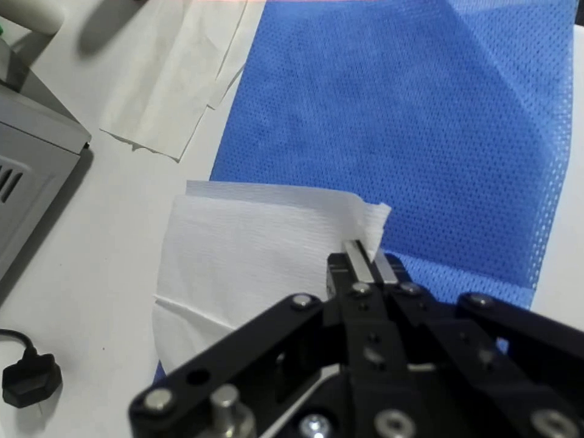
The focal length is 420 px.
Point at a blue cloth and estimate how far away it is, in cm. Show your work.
Pixel: (382, 110)
Edges: (223, 132), (569, 154)
Size in the image = √((569 − 223)² + (154 − 132)²) = 347 px
Real size ≈ 25.6 cm
Distance = focal length × real size ÷ size in the image = 420 × 25.6 ÷ 347 = 31.0 cm
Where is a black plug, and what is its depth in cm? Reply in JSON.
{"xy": [32, 378], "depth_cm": 39.1}
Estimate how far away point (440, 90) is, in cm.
28.8
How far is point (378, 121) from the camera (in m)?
0.308
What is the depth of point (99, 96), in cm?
50.4
